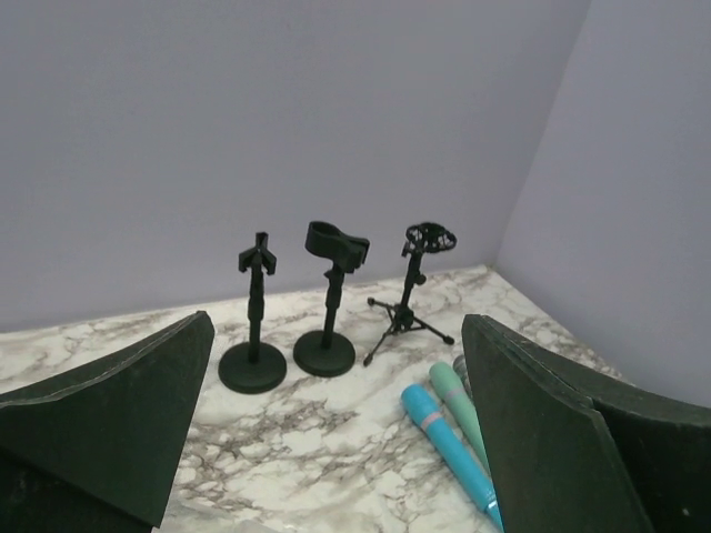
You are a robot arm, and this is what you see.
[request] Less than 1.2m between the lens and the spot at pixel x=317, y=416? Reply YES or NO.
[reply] YES
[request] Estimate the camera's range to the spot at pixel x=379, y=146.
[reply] Around 83.6cm
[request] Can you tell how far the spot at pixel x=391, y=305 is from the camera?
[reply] Around 88.7cm
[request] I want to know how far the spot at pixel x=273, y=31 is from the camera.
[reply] Around 64.7cm
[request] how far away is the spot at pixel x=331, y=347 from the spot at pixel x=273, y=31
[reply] Around 51.3cm
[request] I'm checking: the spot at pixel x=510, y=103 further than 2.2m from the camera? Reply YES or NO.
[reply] NO
